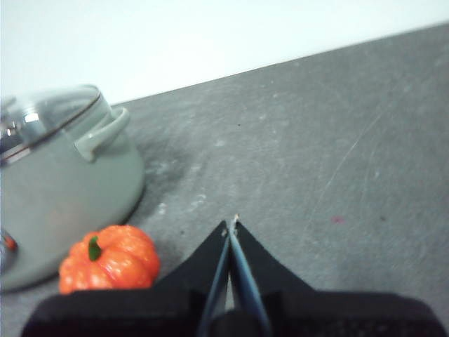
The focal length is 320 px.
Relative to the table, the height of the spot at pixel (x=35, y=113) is 13.0 cm.
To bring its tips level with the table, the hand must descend 12.6 cm.
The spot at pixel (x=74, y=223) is 5.5 cm above the table.
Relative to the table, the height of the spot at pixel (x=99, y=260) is 5.2 cm.
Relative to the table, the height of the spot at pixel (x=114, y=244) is 5.2 cm.
